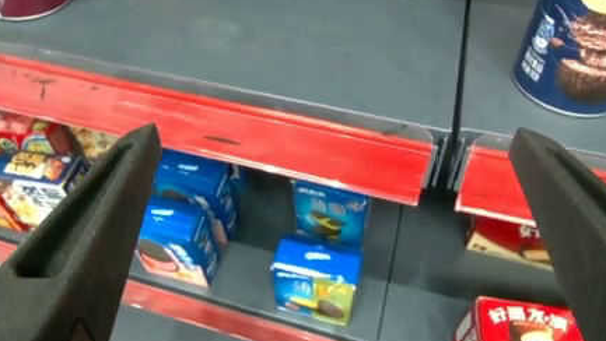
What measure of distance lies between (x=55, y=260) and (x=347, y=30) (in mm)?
263

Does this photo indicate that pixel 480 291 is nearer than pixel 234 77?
No

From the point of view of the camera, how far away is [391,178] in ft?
0.884

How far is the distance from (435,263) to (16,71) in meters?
0.514

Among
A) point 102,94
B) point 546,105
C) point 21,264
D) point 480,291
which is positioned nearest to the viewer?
point 21,264

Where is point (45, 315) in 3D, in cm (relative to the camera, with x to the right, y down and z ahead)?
(-3.9, 2.2, 6.9)

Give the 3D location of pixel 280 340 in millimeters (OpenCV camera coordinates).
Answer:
(-27, 210, 572)

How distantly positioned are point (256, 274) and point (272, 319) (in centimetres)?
5.9

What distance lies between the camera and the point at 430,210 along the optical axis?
654mm

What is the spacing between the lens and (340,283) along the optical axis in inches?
18.57

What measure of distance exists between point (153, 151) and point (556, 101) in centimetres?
22.1

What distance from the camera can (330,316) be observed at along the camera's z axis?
1.768 ft

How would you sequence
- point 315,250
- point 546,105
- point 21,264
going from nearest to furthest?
1. point 21,264
2. point 546,105
3. point 315,250

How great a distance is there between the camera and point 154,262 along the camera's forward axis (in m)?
0.551

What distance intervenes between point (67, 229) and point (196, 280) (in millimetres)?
499

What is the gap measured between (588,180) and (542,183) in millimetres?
11

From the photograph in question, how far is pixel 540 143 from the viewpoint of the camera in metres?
0.111

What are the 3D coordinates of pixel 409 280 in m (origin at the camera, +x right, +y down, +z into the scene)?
(0.138, 0.142, 0.596)

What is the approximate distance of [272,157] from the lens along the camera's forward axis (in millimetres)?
288

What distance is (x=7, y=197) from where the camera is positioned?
0.542m

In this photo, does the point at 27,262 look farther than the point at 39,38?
No

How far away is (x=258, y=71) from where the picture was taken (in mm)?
289

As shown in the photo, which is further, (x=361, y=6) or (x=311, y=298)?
(x=311, y=298)
